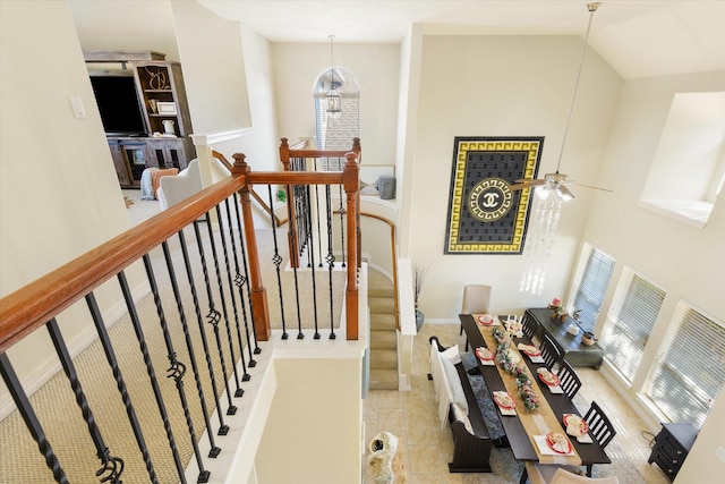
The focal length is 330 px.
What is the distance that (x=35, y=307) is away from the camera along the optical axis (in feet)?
1.94

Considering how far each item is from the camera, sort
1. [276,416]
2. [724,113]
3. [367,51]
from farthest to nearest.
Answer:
[367,51] → [724,113] → [276,416]

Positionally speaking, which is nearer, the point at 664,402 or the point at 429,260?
the point at 664,402

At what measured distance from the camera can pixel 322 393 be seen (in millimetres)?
1985

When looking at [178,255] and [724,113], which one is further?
[724,113]

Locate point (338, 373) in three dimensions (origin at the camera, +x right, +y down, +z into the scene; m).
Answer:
(-0.14, 0.77, 1.94)

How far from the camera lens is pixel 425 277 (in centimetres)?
604

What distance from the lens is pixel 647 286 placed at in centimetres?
448

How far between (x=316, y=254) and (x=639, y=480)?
14.6ft

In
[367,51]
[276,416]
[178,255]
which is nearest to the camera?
[276,416]

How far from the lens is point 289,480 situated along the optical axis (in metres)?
2.19

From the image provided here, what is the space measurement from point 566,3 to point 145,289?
466cm

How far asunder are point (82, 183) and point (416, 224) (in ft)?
15.1

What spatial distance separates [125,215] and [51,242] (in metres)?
0.58

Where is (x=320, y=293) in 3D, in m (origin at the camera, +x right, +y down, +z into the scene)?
(-0.32, 0.38, 2.46)

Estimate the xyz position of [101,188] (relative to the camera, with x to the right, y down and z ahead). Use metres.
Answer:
(-1.59, -0.32, 2.00)

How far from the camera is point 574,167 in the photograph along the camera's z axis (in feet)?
17.7

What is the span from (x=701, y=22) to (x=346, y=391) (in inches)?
187

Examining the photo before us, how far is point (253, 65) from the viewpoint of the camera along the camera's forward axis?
15.8 feet

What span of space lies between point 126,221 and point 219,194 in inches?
53.7

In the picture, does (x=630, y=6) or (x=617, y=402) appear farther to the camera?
(x=617, y=402)

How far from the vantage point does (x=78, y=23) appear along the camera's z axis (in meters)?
4.79

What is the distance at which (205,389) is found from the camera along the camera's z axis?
62.1 inches
